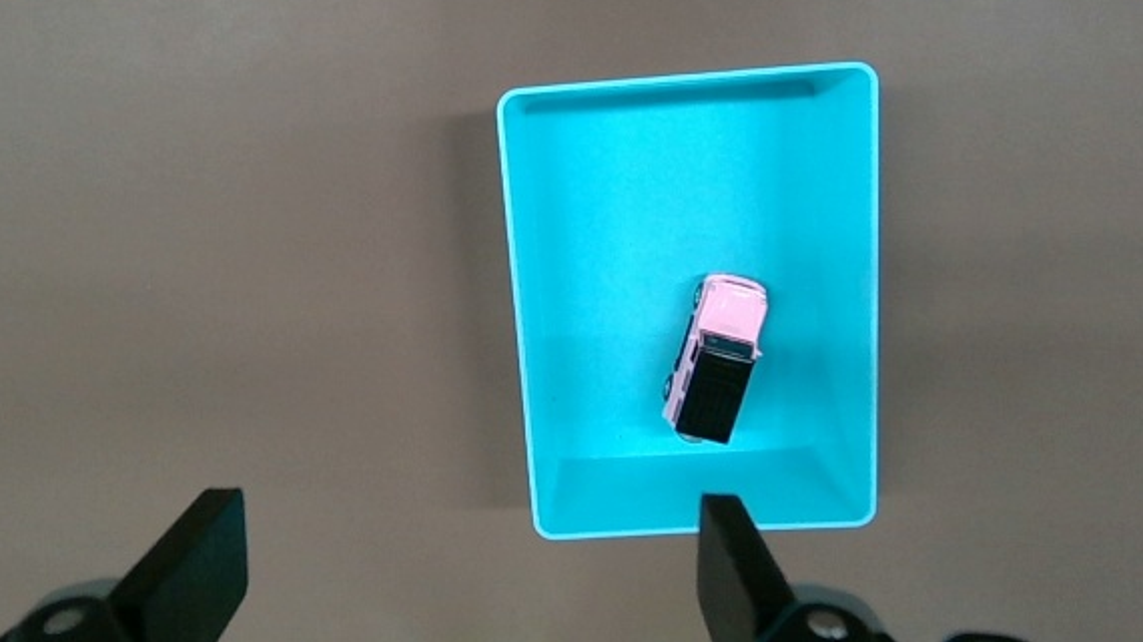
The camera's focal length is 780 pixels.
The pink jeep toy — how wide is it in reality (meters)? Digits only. 0.052
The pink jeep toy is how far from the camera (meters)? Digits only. 0.570
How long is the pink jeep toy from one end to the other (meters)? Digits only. 0.126
